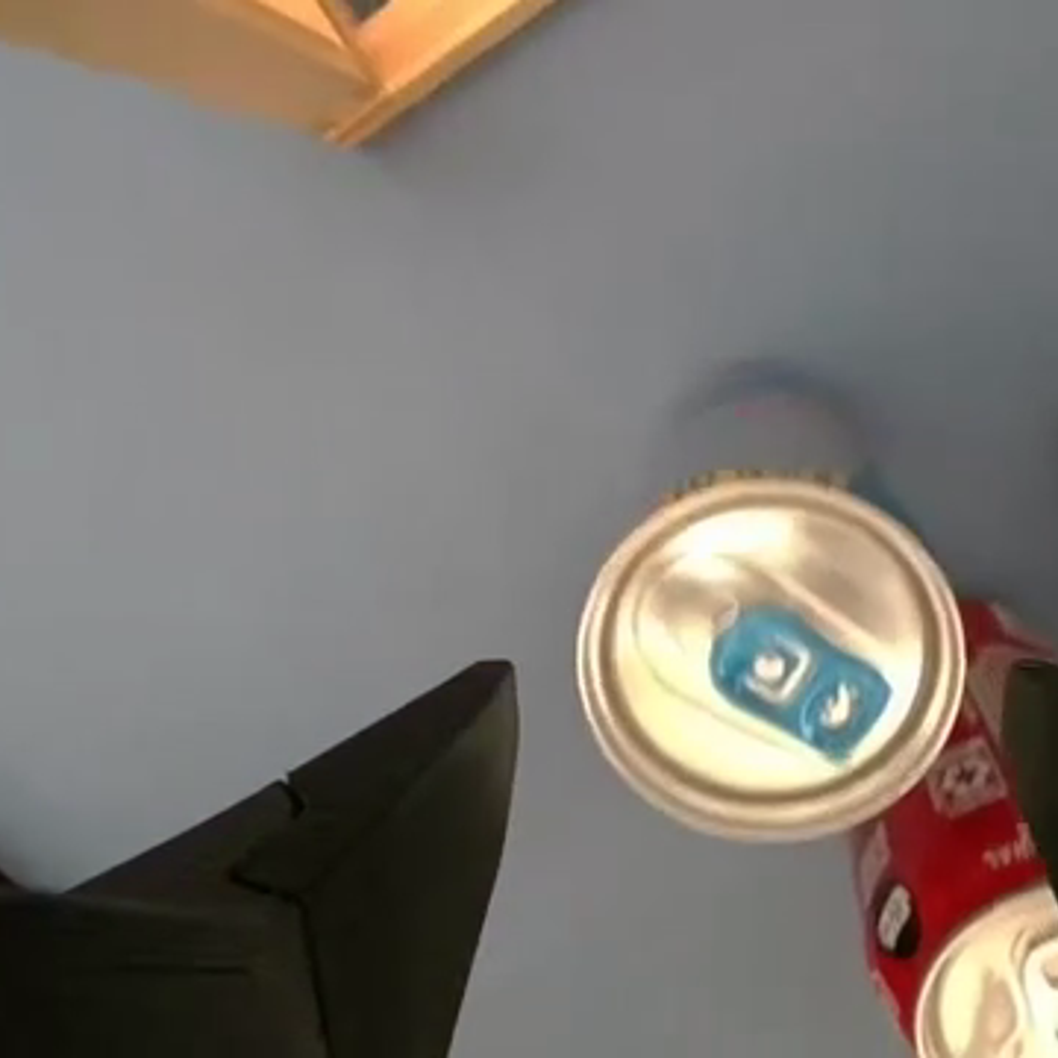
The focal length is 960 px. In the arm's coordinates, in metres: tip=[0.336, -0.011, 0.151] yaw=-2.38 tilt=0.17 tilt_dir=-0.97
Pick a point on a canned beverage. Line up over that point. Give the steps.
Canned beverage: at (771, 659)
Where the gripper would land: (743, 650)
Gap right in the image ~ 0.004 m
Gap up in the image ~ -0.002 m
Image right, in the arm's axes = (cos(yaw), sin(yaw)) = (cos(-2.38), sin(-2.38)) = (-0.724, -0.690)
Image up, in the arm's axes = (-sin(yaw), cos(yaw)) = (0.690, -0.724)
Move = gap right * image right + gap up * image up = 0.004 * (-0.724, -0.690) + (-0.002) * (0.690, -0.724) = (-0.004, -0.001) m
Goal = tip + move = (0.336, -0.011) + (-0.004, -0.001) = (0.332, -0.012) m
Length of the move = sqrt((-0.004)**2 + (-0.001)**2) = 0.004 m
Lined up to begin with (within 0.02 m)? 0.004 < 0.02, so yes
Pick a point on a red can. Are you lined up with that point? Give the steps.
Red can: at (974, 956)
Where the gripper would land: (743, 650)
Gap right in the image ~ 0.040 m
Gap up in the image ~ -0.057 m
Image right, in the arm's axes = (cos(yaw), sin(yaw)) = (cos(-2.38), sin(-2.38)) = (-0.724, -0.690)
Image up, in the arm's axes = (-sin(yaw), cos(yaw)) = (0.690, -0.724)
Move = gap right * image right + gap up * image up = 0.040 * (-0.724, -0.690) + (-0.057) * (0.690, -0.724) = (-0.068, 0.014) m
Goal = tip + move = (0.336, -0.011) + (-0.068, 0.014) = (0.268, 0.003) m
Length of the move = sqrt((-0.068)**2 + 0.014**2) = 0.069 m
Lined up (within 0.02 m)? 0.069 >= 0.02, so no
